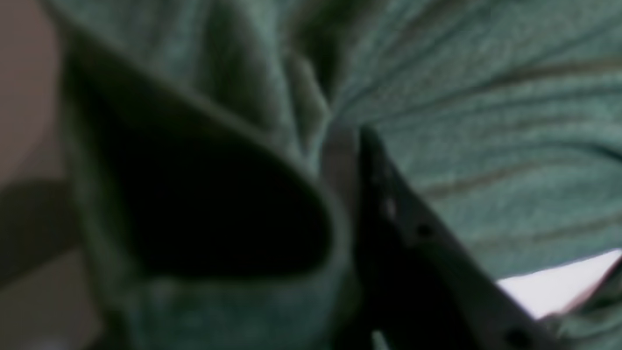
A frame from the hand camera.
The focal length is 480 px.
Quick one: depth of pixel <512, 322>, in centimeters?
approximately 6.5 cm

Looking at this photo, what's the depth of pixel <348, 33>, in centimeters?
approximately 12.3 cm

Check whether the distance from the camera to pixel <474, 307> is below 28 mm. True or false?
false

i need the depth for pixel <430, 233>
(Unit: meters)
approximately 0.086 m

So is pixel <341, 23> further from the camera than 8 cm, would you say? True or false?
true

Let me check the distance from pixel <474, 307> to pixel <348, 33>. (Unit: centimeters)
approximately 7.9 cm

